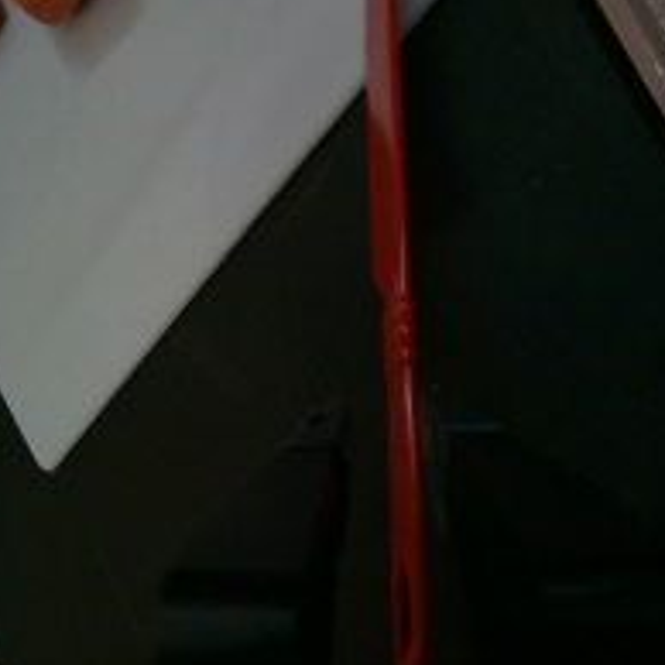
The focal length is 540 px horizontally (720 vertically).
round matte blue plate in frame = No.
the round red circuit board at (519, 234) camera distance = Not visible.
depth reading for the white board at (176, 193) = 23.2 cm.
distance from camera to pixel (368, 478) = 21.1 cm.
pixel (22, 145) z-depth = 26.0 cm.
